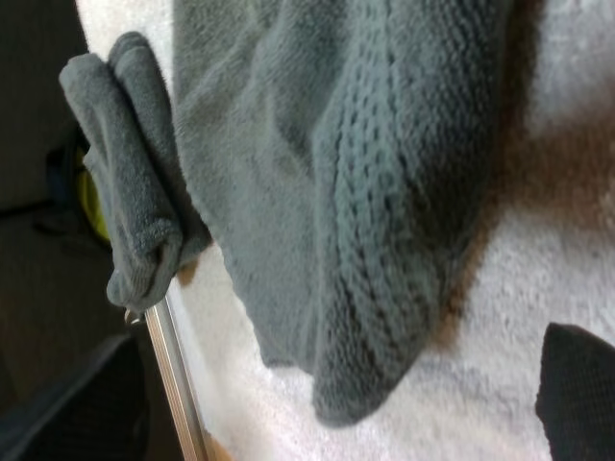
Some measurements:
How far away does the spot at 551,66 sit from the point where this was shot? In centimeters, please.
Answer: 12.2 centimeters
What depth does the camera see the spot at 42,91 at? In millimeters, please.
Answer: 1261 millimeters
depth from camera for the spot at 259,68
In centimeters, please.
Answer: 23.5 centimeters
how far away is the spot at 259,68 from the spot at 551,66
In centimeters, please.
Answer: 13.7 centimeters
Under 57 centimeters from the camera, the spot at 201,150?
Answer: Yes
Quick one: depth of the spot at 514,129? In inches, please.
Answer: 5.3 inches
